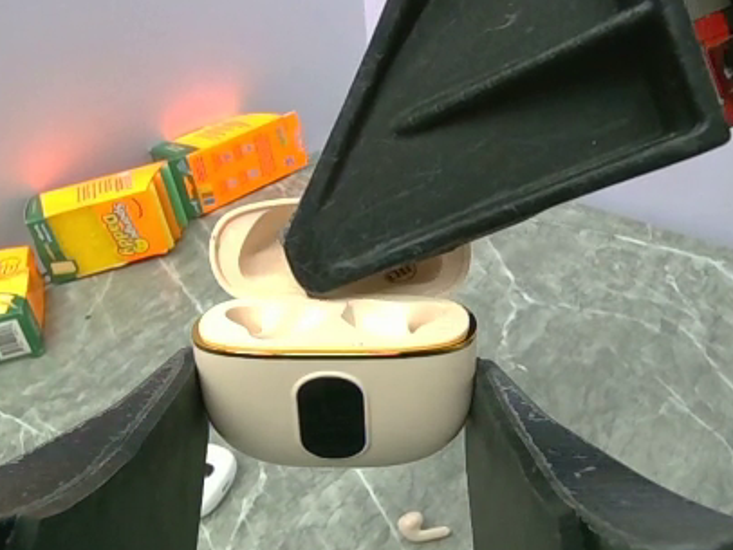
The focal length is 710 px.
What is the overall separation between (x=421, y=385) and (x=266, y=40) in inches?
30.55

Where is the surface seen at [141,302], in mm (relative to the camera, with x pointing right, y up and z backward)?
(-210, -26, -664)

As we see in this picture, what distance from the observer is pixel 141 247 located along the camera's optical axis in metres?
0.709

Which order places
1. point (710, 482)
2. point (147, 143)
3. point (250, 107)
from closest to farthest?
point (710, 482), point (147, 143), point (250, 107)

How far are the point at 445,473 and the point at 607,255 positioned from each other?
306mm

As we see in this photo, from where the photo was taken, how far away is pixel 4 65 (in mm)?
650

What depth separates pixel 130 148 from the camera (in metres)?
0.774

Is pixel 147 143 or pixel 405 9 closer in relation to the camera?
pixel 405 9

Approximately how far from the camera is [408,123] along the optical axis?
5.17 inches

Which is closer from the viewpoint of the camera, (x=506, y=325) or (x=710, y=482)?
(x=710, y=482)

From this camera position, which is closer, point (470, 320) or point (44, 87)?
point (470, 320)

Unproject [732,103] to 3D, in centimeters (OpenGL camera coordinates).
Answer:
(6.5, 3.0, -12.5)

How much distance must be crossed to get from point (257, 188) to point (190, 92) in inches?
5.08

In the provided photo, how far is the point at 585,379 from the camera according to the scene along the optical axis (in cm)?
53.0

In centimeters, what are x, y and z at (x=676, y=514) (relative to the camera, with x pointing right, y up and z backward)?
(3.3, -2.5, -7.3)

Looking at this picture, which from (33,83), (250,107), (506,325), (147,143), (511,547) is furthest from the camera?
(250,107)

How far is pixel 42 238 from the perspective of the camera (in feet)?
2.196

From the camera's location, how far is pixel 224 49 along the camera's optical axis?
0.803 metres

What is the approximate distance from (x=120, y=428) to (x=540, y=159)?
0.274ft

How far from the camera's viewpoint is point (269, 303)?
0.461ft

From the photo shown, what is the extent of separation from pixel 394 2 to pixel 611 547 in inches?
3.85

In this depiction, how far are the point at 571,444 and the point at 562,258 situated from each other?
0.593 metres

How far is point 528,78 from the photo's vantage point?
0.124 meters
